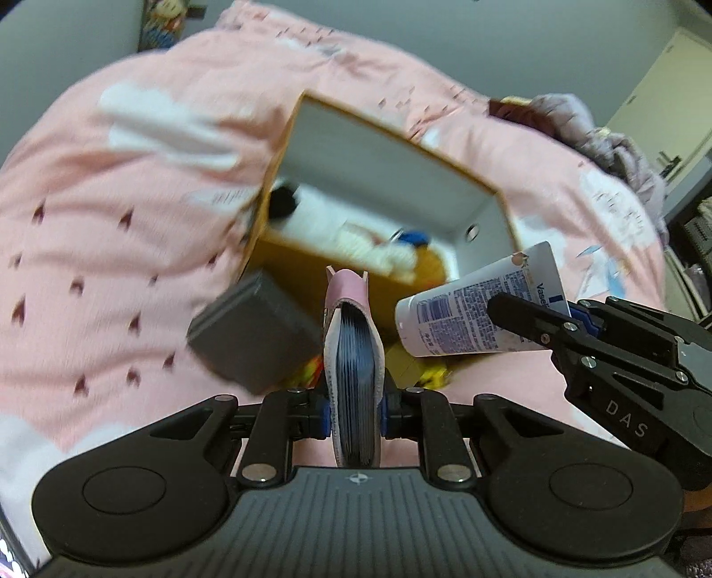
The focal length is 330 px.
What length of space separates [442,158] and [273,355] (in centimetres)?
31.3

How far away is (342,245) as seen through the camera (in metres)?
0.318

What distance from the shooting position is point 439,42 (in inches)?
59.76

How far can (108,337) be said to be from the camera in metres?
0.155

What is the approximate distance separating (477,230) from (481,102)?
742mm

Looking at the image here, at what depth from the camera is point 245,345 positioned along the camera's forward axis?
221 mm

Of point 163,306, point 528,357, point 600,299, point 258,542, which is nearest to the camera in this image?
point 258,542

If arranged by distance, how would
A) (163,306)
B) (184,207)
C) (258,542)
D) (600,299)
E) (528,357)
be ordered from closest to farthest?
(258,542) < (163,306) < (184,207) < (528,357) < (600,299)

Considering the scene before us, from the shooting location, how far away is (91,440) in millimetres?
113

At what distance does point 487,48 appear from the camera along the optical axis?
1526mm

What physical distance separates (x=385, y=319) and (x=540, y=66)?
7.679 ft

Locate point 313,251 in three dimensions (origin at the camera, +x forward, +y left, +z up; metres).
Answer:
(0.218, 0.029, 0.030)

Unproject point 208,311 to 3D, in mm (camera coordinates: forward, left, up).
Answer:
(219, 105, -10)

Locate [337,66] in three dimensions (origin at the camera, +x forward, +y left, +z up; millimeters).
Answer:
(668, 49, 560)

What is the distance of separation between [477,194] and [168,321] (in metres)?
0.407

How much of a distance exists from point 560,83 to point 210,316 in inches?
101.16

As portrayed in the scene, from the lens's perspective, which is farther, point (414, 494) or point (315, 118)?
point (315, 118)

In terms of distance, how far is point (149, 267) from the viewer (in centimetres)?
21.3

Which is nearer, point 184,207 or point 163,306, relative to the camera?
point 163,306

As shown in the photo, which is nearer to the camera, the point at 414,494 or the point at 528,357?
the point at 414,494

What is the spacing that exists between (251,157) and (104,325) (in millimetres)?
252

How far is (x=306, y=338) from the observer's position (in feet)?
0.758

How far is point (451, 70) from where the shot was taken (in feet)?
5.512
